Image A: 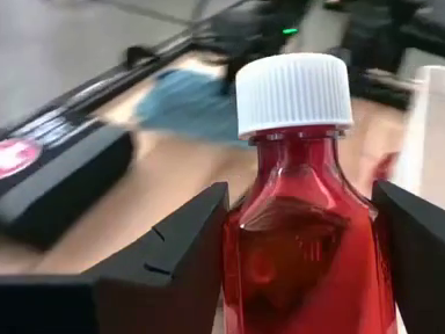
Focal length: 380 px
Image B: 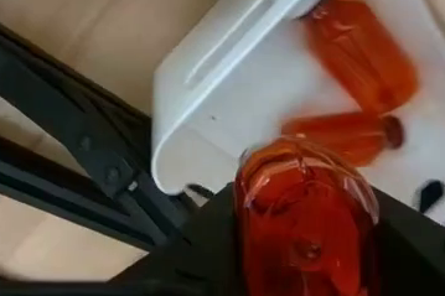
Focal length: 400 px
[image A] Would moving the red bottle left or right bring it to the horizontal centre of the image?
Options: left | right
left
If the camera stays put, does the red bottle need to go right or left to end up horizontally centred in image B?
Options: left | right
left
